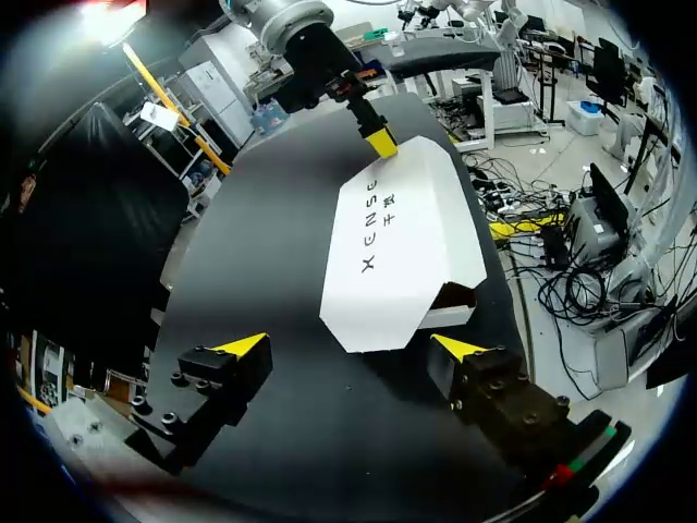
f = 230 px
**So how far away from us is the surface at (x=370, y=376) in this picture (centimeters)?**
That's 21.0 centimeters.

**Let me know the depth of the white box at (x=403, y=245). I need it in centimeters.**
18.3 centimeters from the camera.

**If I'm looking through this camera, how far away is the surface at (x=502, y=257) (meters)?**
I'd estimate 0.874 meters.

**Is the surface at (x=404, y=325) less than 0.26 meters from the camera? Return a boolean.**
True

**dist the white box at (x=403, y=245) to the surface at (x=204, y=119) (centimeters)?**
I'd say 436.9 centimeters.

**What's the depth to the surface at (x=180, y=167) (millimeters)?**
About 2381 millimeters from the camera.

